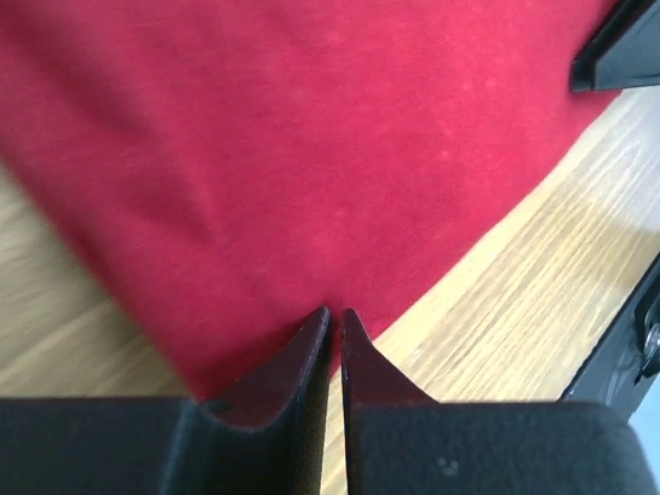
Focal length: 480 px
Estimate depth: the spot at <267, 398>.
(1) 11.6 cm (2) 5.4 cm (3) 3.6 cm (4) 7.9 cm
4
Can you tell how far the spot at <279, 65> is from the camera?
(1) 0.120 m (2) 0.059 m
1
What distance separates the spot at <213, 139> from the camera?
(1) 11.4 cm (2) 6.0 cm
1
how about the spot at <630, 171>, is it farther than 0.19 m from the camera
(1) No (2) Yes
2
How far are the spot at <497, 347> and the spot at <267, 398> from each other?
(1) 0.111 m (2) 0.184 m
2
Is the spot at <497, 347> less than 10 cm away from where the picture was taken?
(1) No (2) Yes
1
